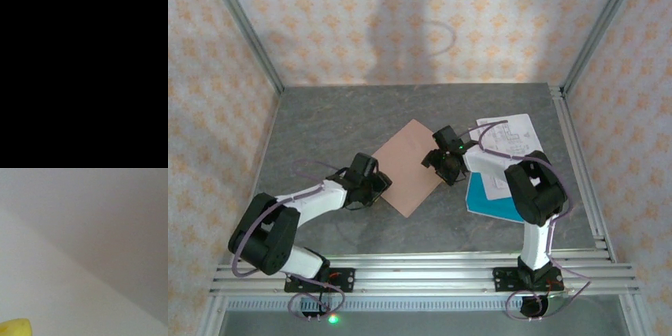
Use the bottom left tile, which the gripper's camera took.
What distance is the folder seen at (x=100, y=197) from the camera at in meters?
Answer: 0.089m
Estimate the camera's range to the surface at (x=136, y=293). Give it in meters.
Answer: 0.098m
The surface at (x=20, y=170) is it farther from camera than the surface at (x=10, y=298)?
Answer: no
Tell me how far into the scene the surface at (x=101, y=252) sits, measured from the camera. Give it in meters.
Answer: 0.099m
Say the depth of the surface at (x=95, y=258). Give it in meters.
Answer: 0.102m
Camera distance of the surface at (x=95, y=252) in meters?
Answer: 0.101m
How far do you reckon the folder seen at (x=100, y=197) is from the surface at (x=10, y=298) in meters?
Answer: 0.090m
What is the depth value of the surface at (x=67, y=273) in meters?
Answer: 0.114m
